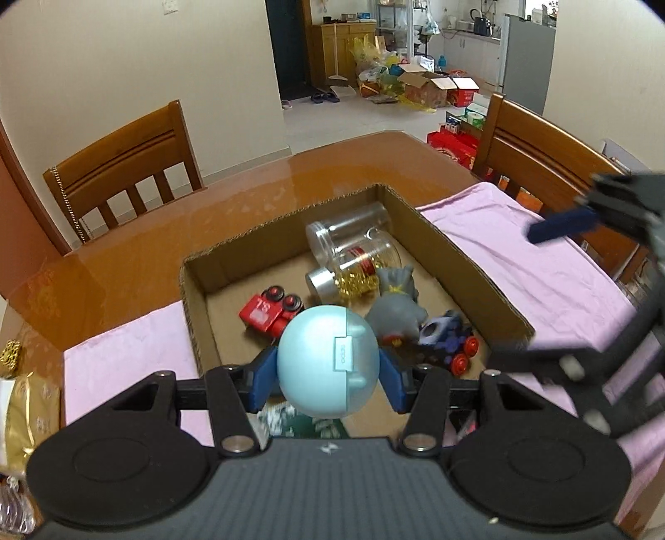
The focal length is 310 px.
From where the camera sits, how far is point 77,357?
11.92 inches

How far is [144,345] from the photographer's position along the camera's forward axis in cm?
31.4

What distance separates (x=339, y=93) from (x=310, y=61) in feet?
2.176

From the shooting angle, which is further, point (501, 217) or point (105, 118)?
point (105, 118)

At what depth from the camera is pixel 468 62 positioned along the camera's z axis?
323.4 cm

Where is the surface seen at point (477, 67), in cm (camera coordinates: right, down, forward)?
(204.4, -291.9, 315.2)

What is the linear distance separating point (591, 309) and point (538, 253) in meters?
0.111

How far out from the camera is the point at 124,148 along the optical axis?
0.576m

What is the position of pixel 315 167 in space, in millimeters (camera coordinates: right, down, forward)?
(-25, -204, 535)

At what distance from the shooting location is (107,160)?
1.846 feet

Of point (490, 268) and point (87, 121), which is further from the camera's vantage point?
point (87, 121)

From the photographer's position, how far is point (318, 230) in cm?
32.1

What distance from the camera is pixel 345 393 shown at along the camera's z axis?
131mm

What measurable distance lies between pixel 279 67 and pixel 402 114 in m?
1.722

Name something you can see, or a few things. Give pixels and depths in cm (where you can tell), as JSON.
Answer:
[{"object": "purple toy car", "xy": [447, 337], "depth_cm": 23.8}, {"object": "glossy brown table", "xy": [249, 191], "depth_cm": 50.0}, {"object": "red toy train", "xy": [270, 313], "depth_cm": 28.5}, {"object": "pink cloth", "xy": [540, 258], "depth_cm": 35.1}, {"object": "open cardboard box", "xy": [457, 258], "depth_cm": 27.9}, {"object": "clear empty jar", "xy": [348, 236]}]

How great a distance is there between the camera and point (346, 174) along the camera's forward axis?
51.1 centimetres

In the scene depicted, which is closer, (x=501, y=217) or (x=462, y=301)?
(x=462, y=301)

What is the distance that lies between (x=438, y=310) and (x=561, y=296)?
0.180m
